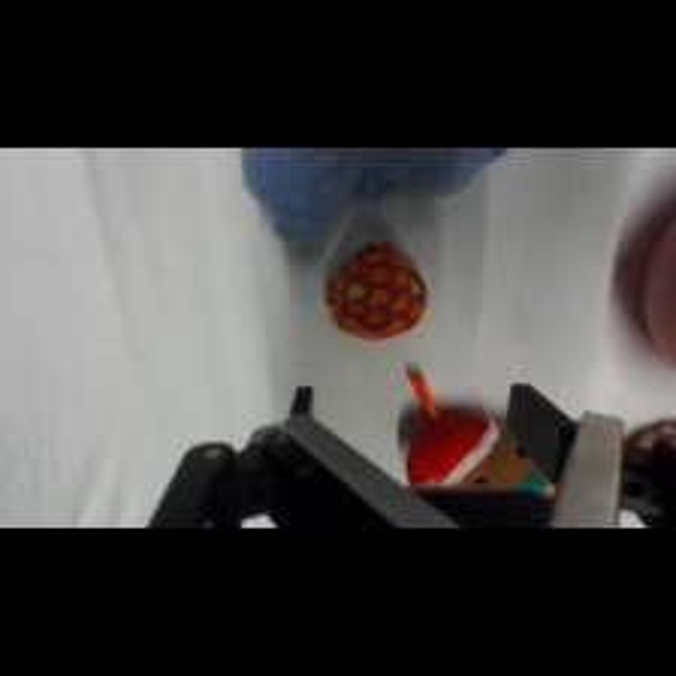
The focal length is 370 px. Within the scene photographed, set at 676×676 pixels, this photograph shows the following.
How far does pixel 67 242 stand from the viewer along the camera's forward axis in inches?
10.69

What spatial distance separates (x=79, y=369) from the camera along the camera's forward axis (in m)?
0.303

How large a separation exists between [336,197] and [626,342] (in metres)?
0.252

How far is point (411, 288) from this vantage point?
0.762ft

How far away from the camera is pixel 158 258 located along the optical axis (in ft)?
0.896

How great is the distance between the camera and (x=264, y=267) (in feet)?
0.896

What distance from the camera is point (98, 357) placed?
0.982 feet

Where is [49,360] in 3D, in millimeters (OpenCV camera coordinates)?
(-239, 15, 301)

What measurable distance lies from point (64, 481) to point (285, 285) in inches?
11.07

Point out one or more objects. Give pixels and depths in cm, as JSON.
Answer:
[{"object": "blue cylinder", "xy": [369, 188], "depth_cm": 22.0}, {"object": "red ball", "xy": [375, 291], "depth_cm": 22.4}]

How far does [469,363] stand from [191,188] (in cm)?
24.6

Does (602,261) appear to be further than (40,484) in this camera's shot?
No

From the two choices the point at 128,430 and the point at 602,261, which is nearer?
the point at 602,261

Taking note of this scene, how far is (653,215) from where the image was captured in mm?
255

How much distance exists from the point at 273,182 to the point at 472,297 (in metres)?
0.168

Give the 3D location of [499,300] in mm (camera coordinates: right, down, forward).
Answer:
(121, -32, 276)

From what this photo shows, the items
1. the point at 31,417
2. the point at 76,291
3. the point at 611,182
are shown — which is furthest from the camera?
the point at 31,417

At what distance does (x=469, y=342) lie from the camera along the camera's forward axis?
28.7 centimetres
